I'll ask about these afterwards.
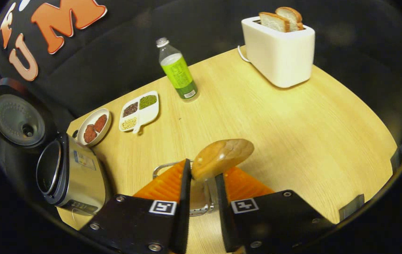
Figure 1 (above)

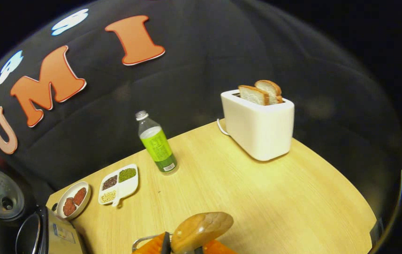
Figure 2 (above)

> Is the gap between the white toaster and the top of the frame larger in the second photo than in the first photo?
yes
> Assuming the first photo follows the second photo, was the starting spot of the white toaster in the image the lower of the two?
yes
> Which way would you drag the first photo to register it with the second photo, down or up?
down
